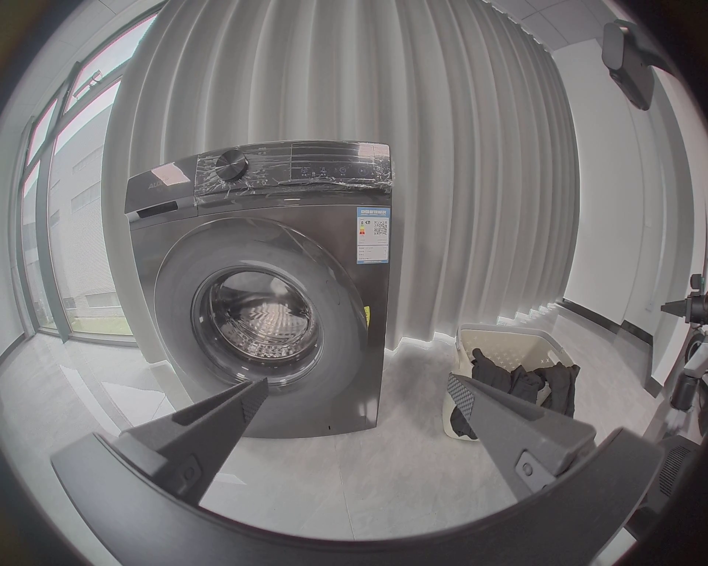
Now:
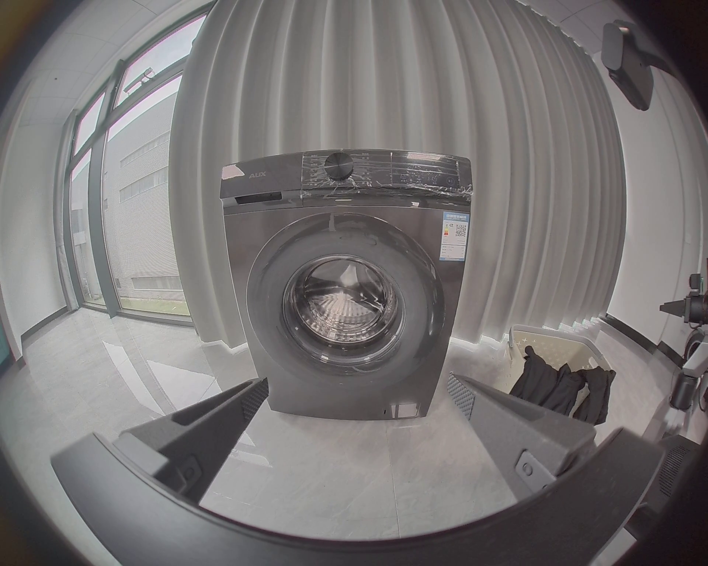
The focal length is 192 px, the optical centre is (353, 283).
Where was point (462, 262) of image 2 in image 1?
[387, 264]
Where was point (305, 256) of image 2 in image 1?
[204, 270]
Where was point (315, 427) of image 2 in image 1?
[260, 448]
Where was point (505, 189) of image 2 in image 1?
[447, 182]
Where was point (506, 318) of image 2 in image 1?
[458, 313]
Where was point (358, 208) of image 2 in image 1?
[256, 210]
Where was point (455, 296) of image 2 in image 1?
[382, 302]
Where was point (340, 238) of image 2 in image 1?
[236, 247]
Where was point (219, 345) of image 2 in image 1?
[165, 365]
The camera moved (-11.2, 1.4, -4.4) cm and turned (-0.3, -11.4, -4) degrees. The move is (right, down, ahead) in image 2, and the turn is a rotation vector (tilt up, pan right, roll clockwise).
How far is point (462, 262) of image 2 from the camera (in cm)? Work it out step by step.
In image 1: (387, 264)
Lens distortion: too large to triangulate
Depth ≈ 41.5 cm
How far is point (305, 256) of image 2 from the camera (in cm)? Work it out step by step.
In image 1: (204, 270)
Lens distortion: too large to triangulate
Depth ≈ 40.3 cm
